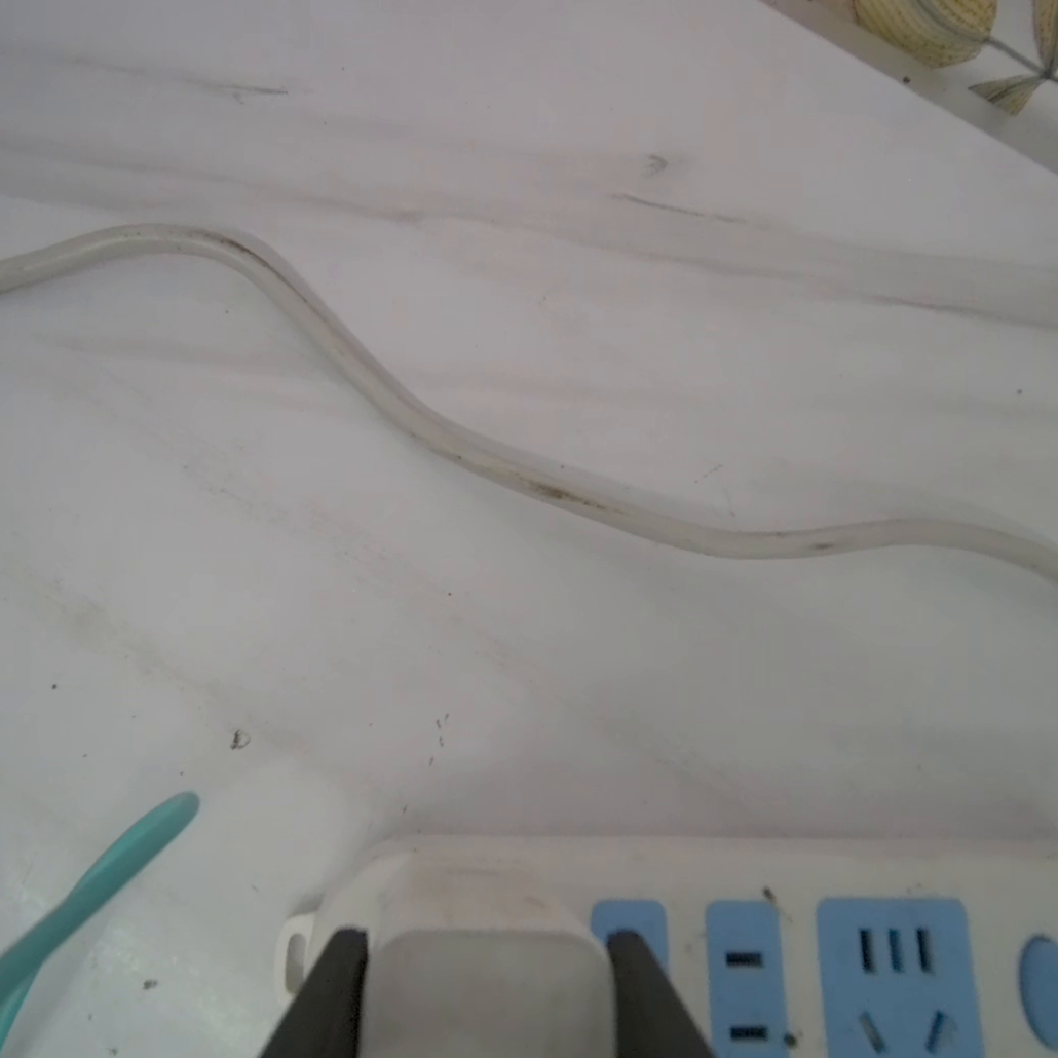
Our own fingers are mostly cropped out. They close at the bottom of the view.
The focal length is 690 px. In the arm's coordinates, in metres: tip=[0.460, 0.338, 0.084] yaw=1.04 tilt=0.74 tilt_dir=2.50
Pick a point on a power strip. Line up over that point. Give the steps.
Power strip: at (908, 986)
Going straight down, the gripper lands at: (458, 903)
Gap right in the picture ≈ 0.094 m
Gap up in the picture ≈ -0.013 m
Picture right, in the arm's axes = (cos(yaw), sin(yaw)) = (cos(1.04), sin(1.04)) = (0.506, 0.862)
Picture up, in the arm's axes = (-sin(yaw), cos(yaw)) = (-0.862, 0.506)
Move = gap right * picture right + gap up * picture up = 0.094 * (0.506, 0.862) + (-0.013) * (-0.862, 0.506) = (0.059, 0.074) m
Target = tip + move = (0.460, 0.338) + (0.059, 0.074) = (0.519, 0.412) m
Distance to move = sqrt(0.059^2 + 0.074^2) = 0.095 m
Lined up before moving (within 0.02 m)? 0.095 >= 0.02, so no
